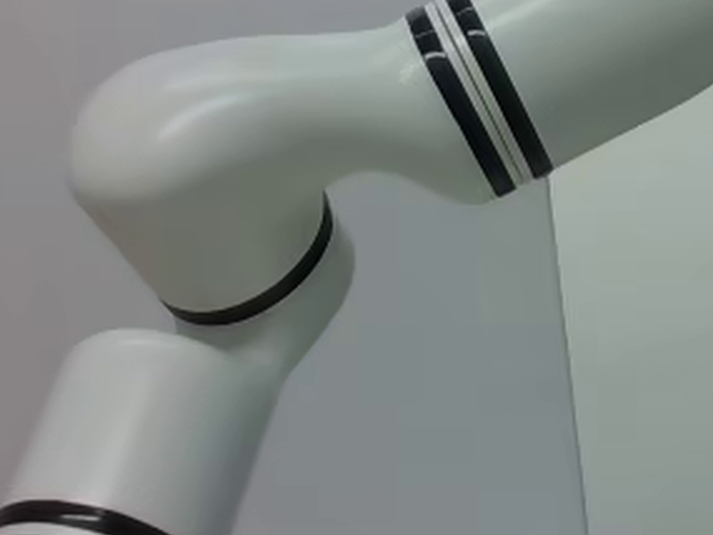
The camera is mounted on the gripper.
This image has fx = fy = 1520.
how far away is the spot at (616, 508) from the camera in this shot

8 feet.

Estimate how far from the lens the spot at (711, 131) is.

9 feet.

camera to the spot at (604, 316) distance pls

9 feet.

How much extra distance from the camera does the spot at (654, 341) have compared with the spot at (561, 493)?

6 feet.

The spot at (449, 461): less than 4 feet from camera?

Yes.

